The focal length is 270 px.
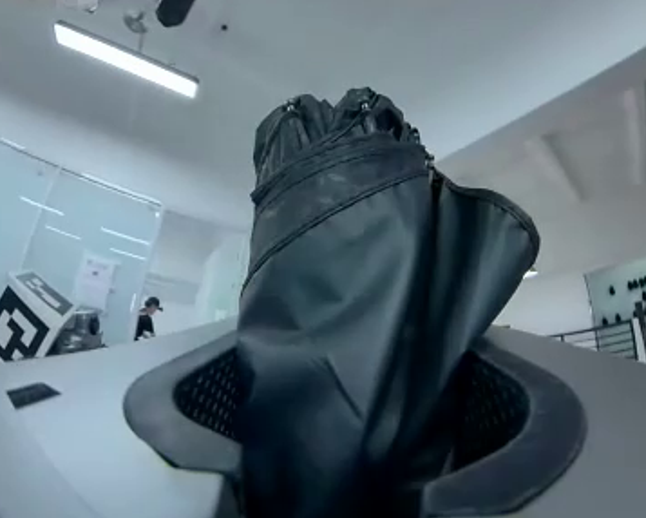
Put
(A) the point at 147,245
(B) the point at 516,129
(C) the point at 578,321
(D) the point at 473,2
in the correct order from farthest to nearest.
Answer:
(C) the point at 578,321 > (A) the point at 147,245 > (D) the point at 473,2 > (B) the point at 516,129

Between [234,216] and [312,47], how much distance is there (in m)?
1.934

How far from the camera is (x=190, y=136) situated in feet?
9.191

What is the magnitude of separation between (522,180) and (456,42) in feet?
11.407

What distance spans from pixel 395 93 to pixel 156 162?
2483mm

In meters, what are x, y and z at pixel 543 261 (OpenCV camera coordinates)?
(4.477, 0.312, 4.691)

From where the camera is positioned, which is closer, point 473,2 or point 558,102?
point 558,102

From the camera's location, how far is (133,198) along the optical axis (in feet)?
7.991

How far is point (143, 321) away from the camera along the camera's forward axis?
3.007 m

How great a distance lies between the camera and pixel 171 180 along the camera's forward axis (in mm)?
2666

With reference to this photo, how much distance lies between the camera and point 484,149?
44.36 inches

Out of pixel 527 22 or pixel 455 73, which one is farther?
pixel 455 73

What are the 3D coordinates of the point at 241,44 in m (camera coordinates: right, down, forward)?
(-0.833, -1.903, 2.002)

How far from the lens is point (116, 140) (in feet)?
7.740

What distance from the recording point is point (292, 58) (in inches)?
83.90

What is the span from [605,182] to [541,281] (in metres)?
2.468

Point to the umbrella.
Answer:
(344, 239)

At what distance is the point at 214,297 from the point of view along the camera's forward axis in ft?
11.134
